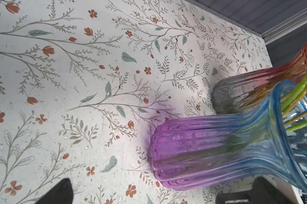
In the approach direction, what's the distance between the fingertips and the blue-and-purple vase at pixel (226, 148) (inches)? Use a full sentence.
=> Only counting the approach direction, the blue-and-purple vase at pixel (226, 148) is forward of the fingertip plane by 3.6 in.
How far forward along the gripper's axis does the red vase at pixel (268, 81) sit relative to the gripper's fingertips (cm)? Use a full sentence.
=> For the fingertips to be even with the red vase at pixel (268, 81), the arm must advance 26.0 cm.
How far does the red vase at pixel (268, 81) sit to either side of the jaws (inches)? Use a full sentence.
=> The off-center distance of the red vase at pixel (268, 81) from the gripper centerline is 8.4 in right.
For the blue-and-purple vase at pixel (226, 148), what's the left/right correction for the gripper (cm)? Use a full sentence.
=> The off-center distance of the blue-and-purple vase at pixel (226, 148) from the gripper centerline is 7.4 cm right.
